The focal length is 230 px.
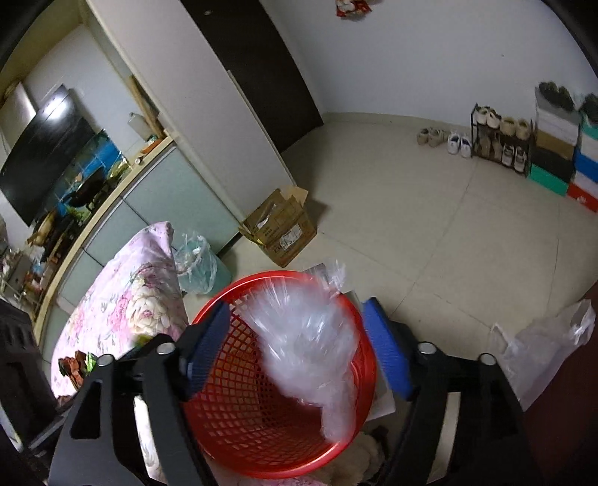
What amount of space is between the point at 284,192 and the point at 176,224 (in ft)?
2.001

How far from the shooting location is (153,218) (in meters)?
1.031

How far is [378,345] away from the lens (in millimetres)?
92

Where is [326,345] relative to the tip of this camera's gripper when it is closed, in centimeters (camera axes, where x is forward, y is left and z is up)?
(2.2, -2.0, -3.4)

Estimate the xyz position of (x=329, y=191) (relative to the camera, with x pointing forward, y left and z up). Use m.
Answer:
(1.362, -0.196, 0.325)

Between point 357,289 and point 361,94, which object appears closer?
point 357,289

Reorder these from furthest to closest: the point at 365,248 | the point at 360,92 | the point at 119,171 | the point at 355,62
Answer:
1. the point at 360,92
2. the point at 355,62
3. the point at 119,171
4. the point at 365,248

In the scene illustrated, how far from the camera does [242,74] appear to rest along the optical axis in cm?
147.6

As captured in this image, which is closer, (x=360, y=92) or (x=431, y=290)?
(x=431, y=290)

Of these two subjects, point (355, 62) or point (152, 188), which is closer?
point (152, 188)

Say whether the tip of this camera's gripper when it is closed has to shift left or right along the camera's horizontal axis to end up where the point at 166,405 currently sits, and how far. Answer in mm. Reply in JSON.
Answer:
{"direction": "left", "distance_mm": 38}

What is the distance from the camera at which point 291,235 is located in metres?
1.080

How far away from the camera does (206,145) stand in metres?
0.822

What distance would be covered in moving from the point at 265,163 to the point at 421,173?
864mm

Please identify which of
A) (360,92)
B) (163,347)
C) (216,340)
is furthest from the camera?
(360,92)

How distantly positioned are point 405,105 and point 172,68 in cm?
156.3

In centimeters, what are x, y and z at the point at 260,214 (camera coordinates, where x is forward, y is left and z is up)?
(109.8, 17.4, 15.1)

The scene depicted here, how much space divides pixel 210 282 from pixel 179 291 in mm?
754

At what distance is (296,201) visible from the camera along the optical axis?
1.034 m

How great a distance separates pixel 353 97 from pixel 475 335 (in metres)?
1.927

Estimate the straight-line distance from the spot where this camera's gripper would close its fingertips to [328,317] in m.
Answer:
0.042

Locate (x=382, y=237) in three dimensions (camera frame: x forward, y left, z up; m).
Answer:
(1.002, -0.392, 0.035)

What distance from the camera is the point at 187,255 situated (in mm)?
1088

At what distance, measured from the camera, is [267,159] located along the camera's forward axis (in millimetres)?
1016

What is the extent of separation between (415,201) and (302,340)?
3.625ft

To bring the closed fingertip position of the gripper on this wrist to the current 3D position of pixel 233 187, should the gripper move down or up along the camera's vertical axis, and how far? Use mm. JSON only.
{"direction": "up", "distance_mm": 296}

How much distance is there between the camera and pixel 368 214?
1.117m
